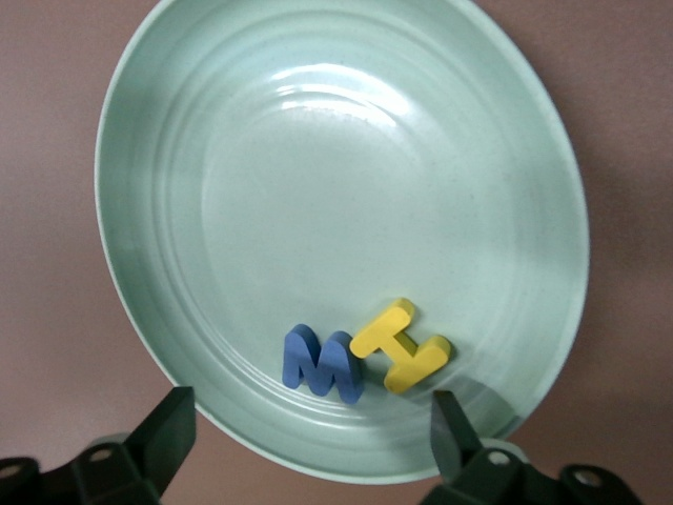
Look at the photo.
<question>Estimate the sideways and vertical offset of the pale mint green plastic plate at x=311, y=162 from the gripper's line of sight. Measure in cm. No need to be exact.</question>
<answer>left 0, up 10</answer>
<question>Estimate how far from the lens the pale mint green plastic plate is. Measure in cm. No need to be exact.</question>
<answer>16</answer>
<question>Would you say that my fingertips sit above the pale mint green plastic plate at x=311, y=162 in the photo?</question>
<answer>no</answer>
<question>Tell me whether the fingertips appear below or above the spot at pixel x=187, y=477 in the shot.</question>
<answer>above</answer>
